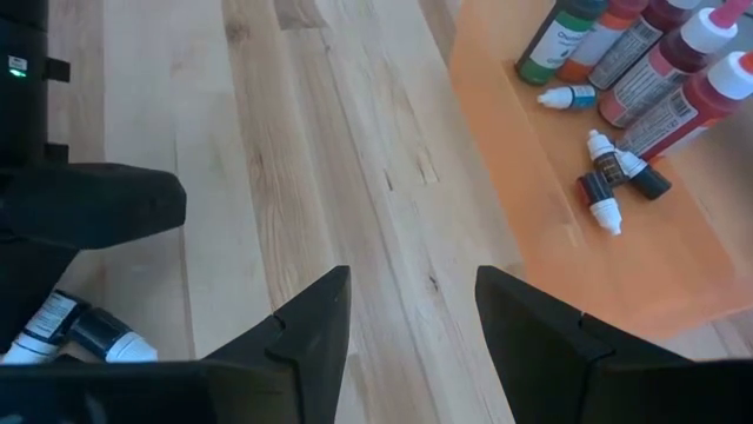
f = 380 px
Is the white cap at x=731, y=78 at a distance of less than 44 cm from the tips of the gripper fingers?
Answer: yes
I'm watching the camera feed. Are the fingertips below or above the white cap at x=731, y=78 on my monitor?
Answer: below
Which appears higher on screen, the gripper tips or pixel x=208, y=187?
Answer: pixel x=208, y=187
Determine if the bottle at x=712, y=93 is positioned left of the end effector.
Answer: no
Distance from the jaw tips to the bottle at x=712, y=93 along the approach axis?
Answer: 16.1 cm
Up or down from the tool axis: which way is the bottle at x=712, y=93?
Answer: up
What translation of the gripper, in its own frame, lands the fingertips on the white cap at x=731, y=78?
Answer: right: 20.7 cm, up: 5.2 cm and forward: 15.4 cm
